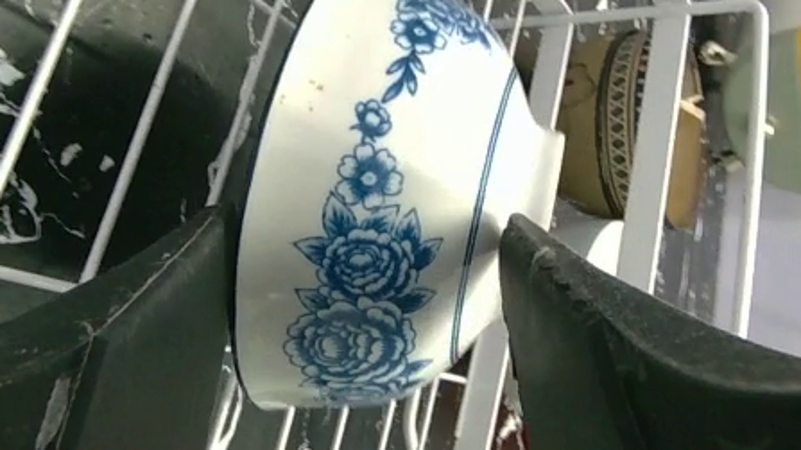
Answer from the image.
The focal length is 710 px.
Give the straight-line distance between the dish rack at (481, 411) and the tool tip. (Unit: cm) A rough figure will do. Write numbers in words.
Answer: Sixteen centimetres
Is the white bowl at (400, 155) inside 1.1 centimetres of the manipulator's finger tips? Write 1 for yes and 0 for no.
Answer: 0
